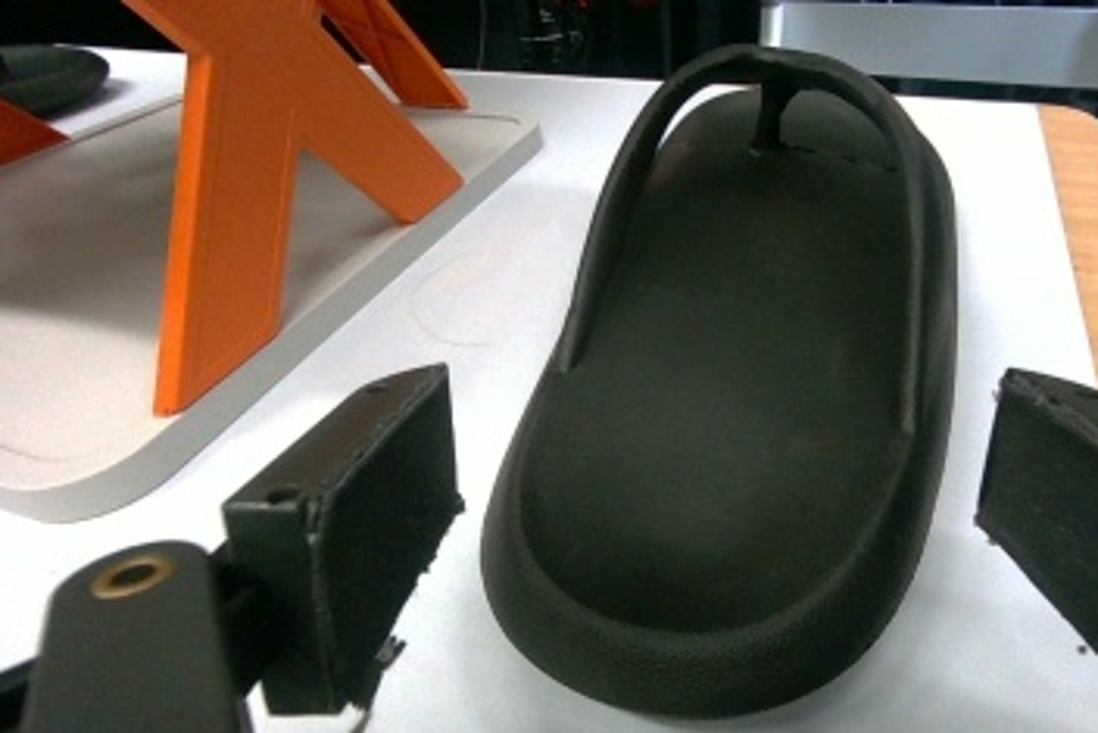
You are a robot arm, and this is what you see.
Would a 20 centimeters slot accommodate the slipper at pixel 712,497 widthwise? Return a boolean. True
